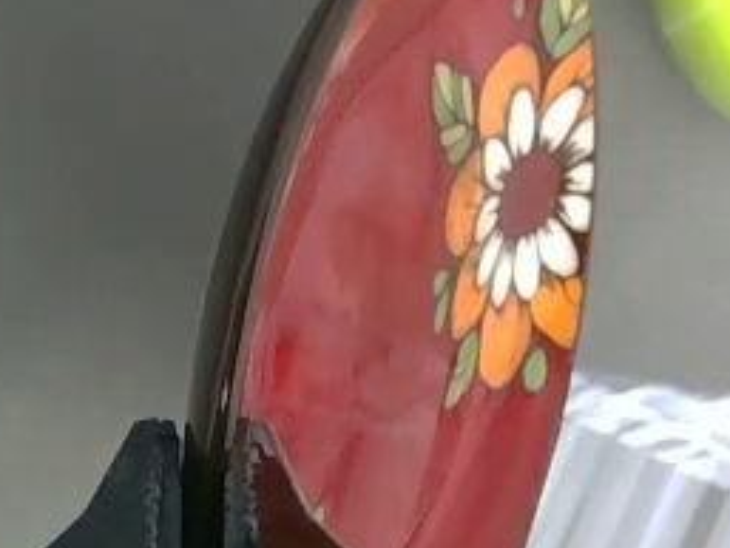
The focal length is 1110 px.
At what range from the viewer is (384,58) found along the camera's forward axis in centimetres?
16.7

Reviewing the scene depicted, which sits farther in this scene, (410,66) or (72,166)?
(72,166)

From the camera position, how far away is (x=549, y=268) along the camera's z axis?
230mm

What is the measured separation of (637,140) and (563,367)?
0.098m

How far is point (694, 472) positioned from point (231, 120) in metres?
0.202

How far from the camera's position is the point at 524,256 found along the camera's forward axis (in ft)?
0.719

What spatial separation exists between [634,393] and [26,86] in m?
0.204

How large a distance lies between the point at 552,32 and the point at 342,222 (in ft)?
0.230

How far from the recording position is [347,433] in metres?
0.175

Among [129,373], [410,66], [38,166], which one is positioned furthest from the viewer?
[129,373]

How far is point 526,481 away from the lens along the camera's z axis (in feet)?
0.772

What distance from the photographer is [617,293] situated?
327 mm

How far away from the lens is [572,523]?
0.340 meters

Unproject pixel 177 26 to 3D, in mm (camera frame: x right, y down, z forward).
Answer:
(-40, -53, 235)

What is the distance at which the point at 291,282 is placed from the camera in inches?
6.12

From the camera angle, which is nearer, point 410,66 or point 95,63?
point 410,66

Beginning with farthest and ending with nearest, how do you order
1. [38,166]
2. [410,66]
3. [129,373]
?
[129,373]
[38,166]
[410,66]

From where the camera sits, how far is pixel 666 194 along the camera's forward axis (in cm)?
32.8

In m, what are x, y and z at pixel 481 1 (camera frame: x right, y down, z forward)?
(0.019, -0.045, 0.188)

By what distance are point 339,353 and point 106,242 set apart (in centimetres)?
8.8

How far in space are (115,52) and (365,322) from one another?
0.303 ft

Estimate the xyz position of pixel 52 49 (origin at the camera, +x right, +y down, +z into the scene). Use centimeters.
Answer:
(-6.4, -4.6, 22.1)
